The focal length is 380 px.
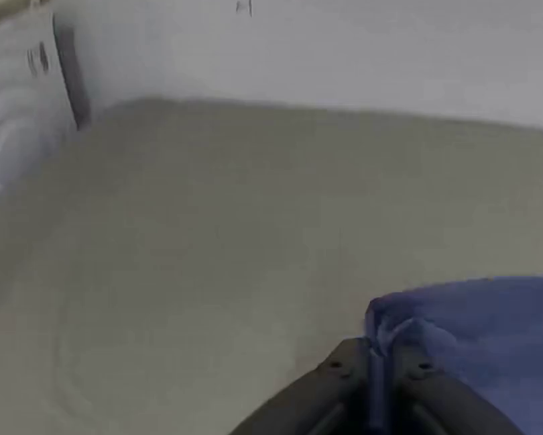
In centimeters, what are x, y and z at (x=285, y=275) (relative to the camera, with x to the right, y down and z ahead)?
(1.8, 8.4, 55.3)

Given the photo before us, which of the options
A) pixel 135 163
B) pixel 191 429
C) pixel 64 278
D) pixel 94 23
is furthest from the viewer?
pixel 94 23

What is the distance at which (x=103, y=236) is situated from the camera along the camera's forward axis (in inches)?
26.07

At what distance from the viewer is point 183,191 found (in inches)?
29.27

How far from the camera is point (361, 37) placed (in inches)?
35.37

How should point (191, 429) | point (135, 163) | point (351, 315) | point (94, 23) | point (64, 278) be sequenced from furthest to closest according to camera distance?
point (94, 23)
point (135, 163)
point (64, 278)
point (351, 315)
point (191, 429)

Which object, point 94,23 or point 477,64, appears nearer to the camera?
point 477,64

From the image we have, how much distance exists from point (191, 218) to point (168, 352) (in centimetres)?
26.4

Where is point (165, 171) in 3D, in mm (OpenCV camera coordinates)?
(-230, -94, 809)

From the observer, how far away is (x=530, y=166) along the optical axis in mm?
705

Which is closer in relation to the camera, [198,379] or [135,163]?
[198,379]

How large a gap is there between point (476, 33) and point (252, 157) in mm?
655

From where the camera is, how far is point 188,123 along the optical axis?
3.236ft

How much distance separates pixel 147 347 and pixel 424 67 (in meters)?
0.905

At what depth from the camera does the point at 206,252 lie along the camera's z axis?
607 mm

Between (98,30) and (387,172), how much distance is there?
1.008m

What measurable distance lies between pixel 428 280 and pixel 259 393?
0.922ft

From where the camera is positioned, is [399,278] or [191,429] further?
[399,278]

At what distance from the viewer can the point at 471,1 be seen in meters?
0.751

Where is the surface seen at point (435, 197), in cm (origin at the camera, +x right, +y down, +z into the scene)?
(29.9, -3.5, 65.2)

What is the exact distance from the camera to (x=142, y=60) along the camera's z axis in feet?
3.615

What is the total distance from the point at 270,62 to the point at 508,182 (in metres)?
0.702

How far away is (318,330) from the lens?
474 mm
